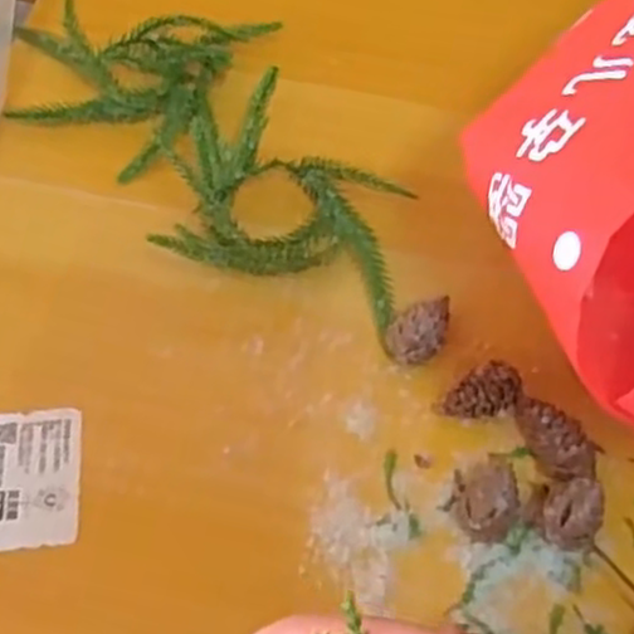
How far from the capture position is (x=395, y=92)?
1.622 feet

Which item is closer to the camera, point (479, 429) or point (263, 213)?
point (479, 429)

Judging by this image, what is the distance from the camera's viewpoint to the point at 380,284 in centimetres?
42.7

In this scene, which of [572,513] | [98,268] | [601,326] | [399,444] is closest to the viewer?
[601,326]

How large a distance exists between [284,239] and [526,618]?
19.4 centimetres

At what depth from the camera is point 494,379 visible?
0.39 meters

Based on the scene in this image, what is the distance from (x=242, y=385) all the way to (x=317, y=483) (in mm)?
55

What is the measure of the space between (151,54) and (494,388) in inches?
10.26

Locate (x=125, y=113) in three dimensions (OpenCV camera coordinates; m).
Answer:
(-0.100, -0.105, 0.473)

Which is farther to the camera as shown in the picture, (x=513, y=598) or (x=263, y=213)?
(x=263, y=213)

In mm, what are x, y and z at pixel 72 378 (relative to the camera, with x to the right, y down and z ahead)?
(-108, 27, 407)

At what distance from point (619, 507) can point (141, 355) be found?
21.2 centimetres

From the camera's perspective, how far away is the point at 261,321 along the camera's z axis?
0.42 meters

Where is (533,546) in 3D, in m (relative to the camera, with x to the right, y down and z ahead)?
(0.086, 0.091, 0.372)

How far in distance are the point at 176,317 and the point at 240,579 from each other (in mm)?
120

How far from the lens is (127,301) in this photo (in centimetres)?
42.5

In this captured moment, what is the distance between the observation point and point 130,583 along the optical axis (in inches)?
14.47

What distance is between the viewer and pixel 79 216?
0.45 m

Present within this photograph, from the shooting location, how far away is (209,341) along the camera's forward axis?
0.42 m

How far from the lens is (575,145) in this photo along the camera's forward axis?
0.977 feet

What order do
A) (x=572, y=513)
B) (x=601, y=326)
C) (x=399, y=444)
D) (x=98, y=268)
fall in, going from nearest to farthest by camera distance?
(x=601, y=326) → (x=572, y=513) → (x=399, y=444) → (x=98, y=268)

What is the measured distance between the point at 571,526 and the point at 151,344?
7.58 inches

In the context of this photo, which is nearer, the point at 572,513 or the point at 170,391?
the point at 572,513
